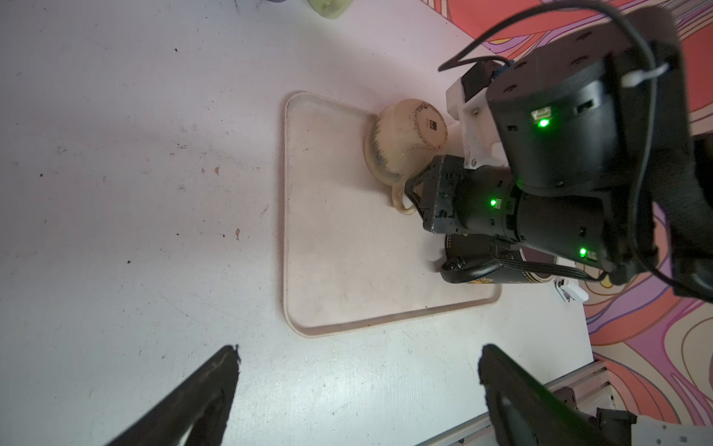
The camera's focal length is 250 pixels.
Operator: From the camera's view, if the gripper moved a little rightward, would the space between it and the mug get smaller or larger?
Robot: smaller
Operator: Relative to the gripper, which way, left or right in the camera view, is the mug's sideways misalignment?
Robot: right
